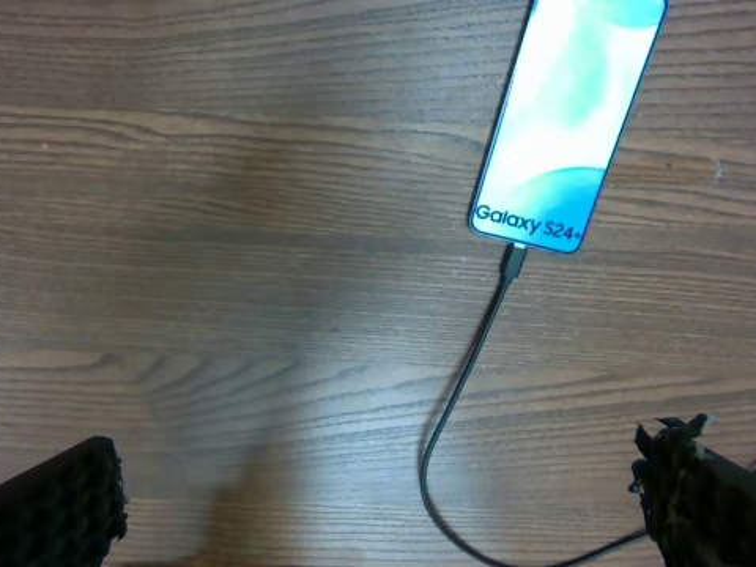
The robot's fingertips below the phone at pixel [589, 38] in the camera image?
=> Yes.
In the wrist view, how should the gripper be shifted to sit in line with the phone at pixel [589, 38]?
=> That's 0.128m right and 0.071m up.
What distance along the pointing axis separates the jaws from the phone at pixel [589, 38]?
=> 0.255m forward.
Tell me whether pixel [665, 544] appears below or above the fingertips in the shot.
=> In the shot, pixel [665, 544] is below the fingertips.
